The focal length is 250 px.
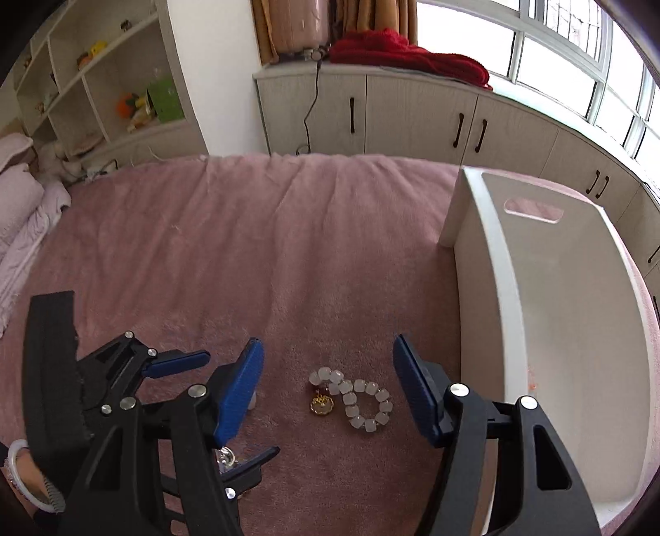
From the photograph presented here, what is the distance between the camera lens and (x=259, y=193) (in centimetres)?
32.8

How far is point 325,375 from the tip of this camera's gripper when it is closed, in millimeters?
74

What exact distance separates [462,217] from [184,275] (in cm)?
30.0

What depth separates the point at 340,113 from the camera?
0.696 meters

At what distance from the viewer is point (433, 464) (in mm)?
142

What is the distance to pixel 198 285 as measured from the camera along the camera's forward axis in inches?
9.95

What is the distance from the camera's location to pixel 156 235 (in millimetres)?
307

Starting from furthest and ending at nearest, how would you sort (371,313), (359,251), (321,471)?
1. (359,251)
2. (371,313)
3. (321,471)

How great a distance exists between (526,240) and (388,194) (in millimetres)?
172

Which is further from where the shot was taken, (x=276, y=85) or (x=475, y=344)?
(x=276, y=85)

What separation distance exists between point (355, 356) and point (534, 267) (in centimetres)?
22.4

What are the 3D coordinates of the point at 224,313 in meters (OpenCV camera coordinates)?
(-0.103, 0.038, 0.231)

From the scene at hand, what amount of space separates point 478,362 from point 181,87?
66.1 centimetres

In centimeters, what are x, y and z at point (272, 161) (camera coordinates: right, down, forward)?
(-9.6, -18.8, 38.7)

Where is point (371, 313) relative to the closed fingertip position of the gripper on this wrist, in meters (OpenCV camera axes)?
(0.035, -0.002, 0.089)

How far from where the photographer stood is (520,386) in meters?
0.086

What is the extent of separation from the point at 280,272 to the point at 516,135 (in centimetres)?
89.2

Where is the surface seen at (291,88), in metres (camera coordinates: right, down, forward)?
(-0.120, -0.591, 0.638)

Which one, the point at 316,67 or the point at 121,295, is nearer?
the point at 121,295

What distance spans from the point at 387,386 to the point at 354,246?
14.0 cm

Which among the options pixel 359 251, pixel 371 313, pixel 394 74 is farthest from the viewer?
pixel 394 74

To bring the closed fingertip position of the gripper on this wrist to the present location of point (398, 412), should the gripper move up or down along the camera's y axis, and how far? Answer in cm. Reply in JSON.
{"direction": "down", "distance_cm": 7.1}

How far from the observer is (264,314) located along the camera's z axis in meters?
0.227

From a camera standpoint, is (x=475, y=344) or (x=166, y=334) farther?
(x=166, y=334)

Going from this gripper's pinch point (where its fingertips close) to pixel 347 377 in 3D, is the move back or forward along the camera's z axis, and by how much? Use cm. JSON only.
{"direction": "forward", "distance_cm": 6.3}

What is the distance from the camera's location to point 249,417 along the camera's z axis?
0.179 meters

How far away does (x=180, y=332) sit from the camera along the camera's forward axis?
0.732ft
